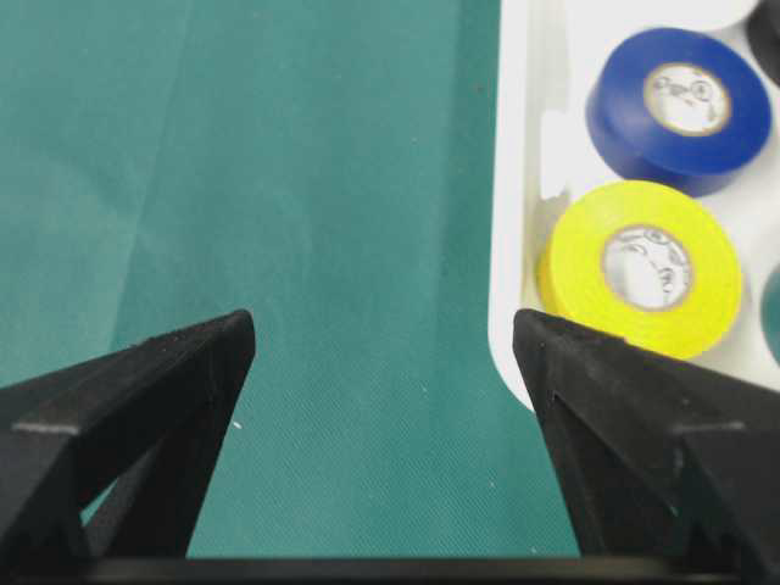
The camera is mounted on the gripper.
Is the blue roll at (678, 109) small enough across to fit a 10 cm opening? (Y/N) Y
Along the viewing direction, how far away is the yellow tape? 30.3 cm
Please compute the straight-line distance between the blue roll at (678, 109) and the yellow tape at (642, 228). 7.9 cm
